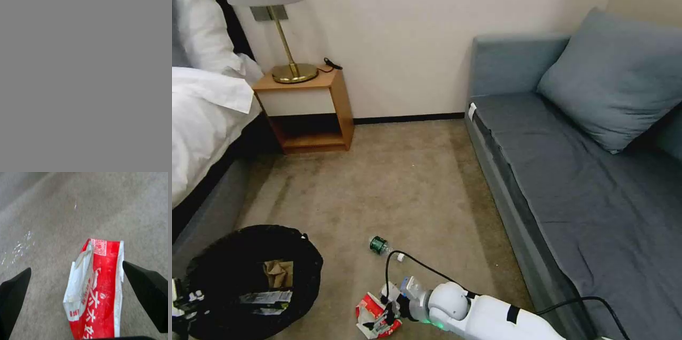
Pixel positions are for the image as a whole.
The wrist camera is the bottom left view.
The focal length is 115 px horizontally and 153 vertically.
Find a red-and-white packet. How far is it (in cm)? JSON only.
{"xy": [98, 290], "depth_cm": 19.0}
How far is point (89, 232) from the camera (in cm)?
25.4
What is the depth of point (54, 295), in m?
0.22
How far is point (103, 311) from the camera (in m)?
0.18
